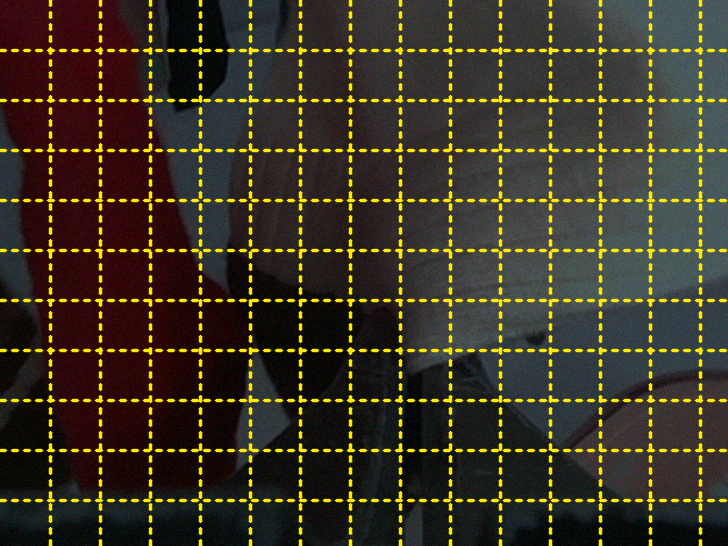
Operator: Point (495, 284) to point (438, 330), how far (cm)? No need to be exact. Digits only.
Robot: 1
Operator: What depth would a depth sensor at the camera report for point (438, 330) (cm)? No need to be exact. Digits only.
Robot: 12
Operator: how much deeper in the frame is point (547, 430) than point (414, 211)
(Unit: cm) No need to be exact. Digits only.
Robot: 40
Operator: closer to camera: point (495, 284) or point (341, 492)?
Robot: point (341, 492)
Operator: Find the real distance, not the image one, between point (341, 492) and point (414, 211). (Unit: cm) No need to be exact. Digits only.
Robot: 6
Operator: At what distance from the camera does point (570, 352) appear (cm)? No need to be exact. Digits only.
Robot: 56
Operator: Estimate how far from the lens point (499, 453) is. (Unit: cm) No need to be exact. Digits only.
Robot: 9
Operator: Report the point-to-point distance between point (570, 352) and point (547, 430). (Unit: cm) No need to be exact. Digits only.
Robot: 6
